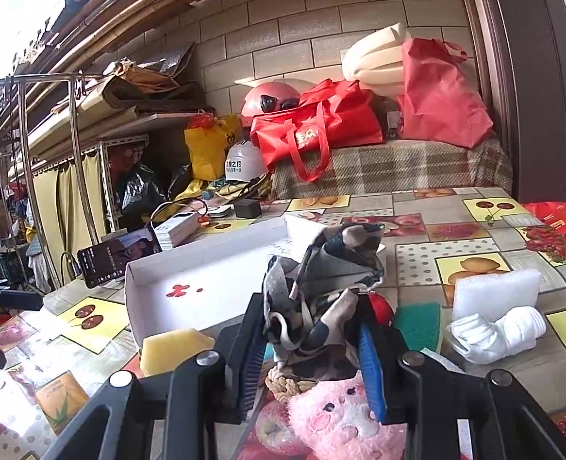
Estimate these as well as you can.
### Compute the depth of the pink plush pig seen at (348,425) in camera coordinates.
From the look of it, the pink plush pig seen at (348,425) is 5.3 inches from the camera.

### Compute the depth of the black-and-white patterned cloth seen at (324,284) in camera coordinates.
From the look of it, the black-and-white patterned cloth seen at (324,284) is 4.2 inches from the camera.

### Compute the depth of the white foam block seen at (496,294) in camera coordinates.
From the look of it, the white foam block seen at (496,294) is 8.4 inches from the camera.

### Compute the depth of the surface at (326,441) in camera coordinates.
From the look of it, the surface at (326,441) is 5.2 inches from the camera.

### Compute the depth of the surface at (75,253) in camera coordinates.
From the look of it, the surface at (75,253) is 54.5 inches from the camera.

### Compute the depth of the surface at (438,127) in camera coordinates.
From the look of it, the surface at (438,127) is 27.9 inches from the camera.

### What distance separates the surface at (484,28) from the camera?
Along the camera's viewing axis, the surface at (484,28) is 24.8 inches out.

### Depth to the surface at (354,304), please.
From the lens, the surface at (354,304) is about 3.9 inches away.

